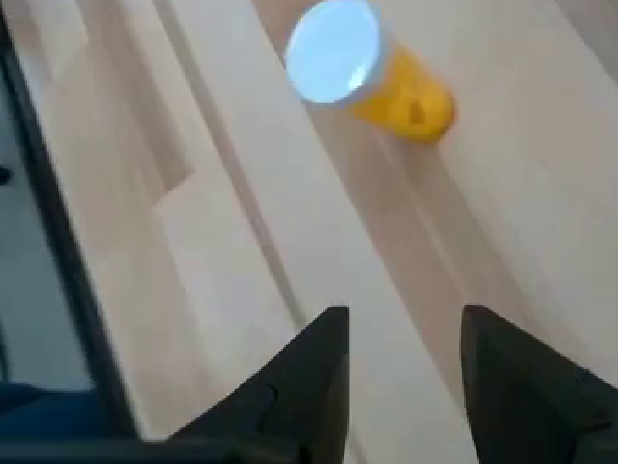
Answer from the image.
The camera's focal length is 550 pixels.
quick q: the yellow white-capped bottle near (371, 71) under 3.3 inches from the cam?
nope
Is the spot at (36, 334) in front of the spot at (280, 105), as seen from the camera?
nope
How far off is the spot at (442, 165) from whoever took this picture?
7.1 inches
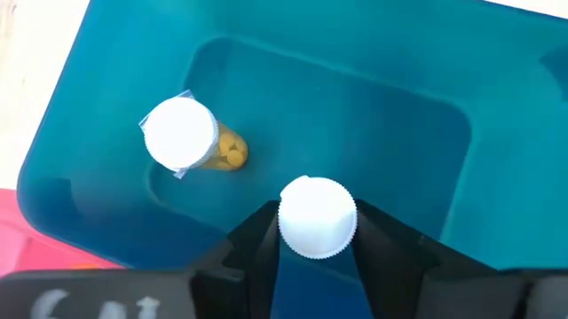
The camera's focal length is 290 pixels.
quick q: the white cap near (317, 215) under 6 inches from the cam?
yep
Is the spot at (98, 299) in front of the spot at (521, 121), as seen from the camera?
yep
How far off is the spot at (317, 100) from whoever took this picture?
6.5 inches
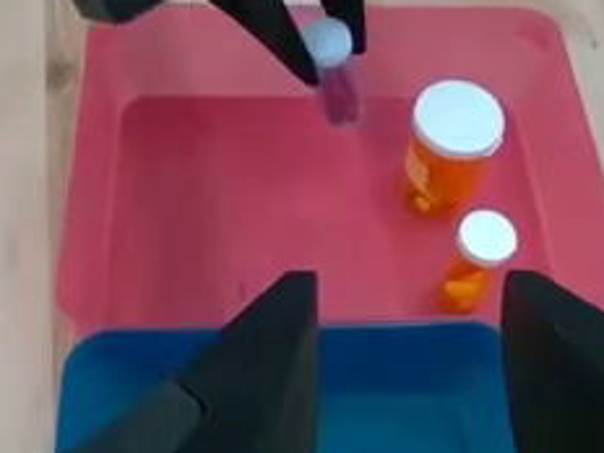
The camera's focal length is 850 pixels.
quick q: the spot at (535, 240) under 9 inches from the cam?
nope
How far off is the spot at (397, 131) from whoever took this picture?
20.1 inches
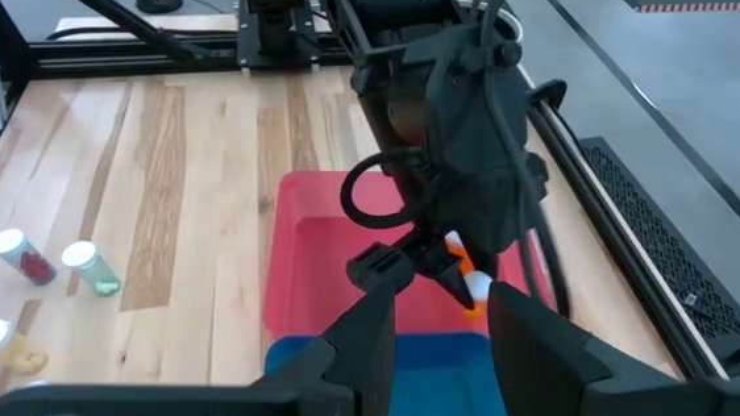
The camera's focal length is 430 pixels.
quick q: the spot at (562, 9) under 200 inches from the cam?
yep
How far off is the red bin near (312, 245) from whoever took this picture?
19.8 inches
